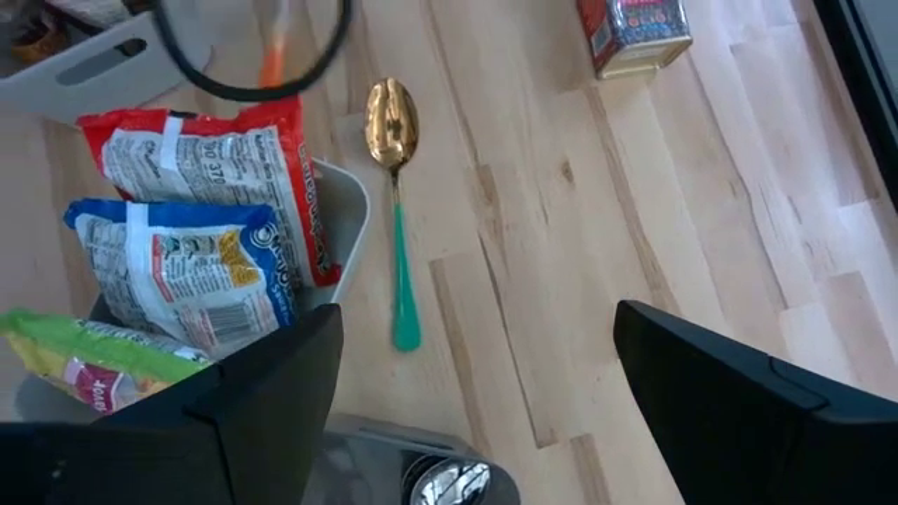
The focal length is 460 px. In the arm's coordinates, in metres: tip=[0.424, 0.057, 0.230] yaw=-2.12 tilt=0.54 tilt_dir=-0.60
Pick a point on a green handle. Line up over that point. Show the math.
Green handle: pixel (396, 211)
Going straight down, the gripper lands at: (452, 331)
Error right in the image ≈ -0.043 m
Error up in the image ≈ 0.091 m
Image right, in the arm's axes = (cos(yaw), sin(yaw)) = (cos(-2.12), sin(-2.12)) = (-0.522, -0.853)
Image up, in the arm's axes = (-sin(yaw), cos(yaw)) = (0.853, -0.522)
Move = error right × image right + error up × image up = -0.043 × (-0.522, -0.853) + 0.091 × (0.853, -0.522) = (0.100, -0.011) m
Goal = tip + move = (0.424, 0.057) + (0.100, -0.011) = (0.524, 0.046) m
Distance to move = √(0.100² + (-0.011)²) = 0.101 m
Lined up already (within 0.02 m)? 0.101 ≥ 0.02, so no
